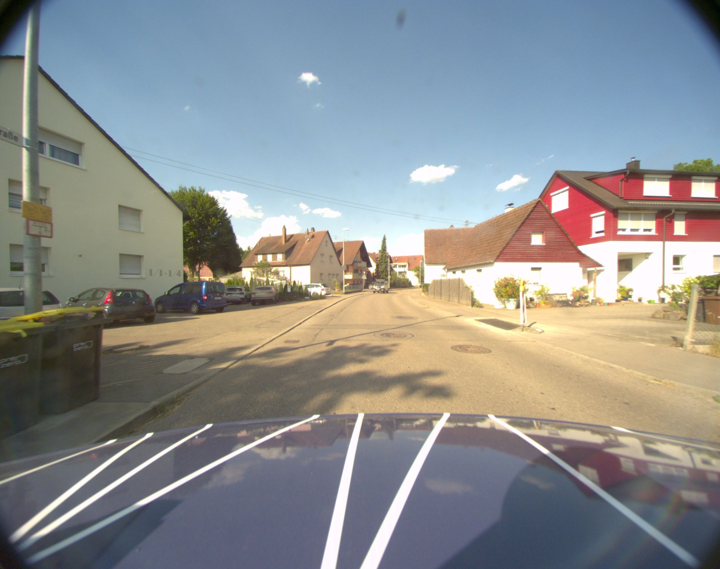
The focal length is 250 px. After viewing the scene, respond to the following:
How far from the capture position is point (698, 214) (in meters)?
16.8

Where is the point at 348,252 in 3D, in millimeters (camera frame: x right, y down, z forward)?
(-2761, -7547, 55624)

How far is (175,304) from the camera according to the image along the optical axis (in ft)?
46.5

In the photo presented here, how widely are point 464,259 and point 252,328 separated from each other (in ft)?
58.9

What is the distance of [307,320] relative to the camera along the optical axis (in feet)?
36.5

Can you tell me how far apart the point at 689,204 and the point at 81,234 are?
36.7 meters

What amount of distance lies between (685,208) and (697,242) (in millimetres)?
2533

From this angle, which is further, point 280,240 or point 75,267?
point 280,240

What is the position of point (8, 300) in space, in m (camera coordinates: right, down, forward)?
(-4.16, 0.15, 2.98)

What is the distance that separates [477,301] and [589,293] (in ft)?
21.6

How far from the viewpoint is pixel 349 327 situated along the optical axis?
976 centimetres

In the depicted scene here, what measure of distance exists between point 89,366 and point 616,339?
11926mm

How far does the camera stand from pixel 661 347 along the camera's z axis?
6666 mm

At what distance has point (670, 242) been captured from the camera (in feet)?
55.7

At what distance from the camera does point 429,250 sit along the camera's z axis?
3777cm

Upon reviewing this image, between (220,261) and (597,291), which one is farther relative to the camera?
(220,261)

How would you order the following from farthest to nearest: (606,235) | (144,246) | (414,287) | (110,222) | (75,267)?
(414,287) > (606,235) > (144,246) > (110,222) > (75,267)

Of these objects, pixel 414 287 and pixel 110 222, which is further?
pixel 414 287

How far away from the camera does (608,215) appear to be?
16833 mm

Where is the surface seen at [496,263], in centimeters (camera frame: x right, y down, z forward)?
(866, -152, 1617)

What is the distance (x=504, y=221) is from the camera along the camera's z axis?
19480 mm

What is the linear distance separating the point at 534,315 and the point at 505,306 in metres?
2.08

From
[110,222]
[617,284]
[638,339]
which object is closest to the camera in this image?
[638,339]
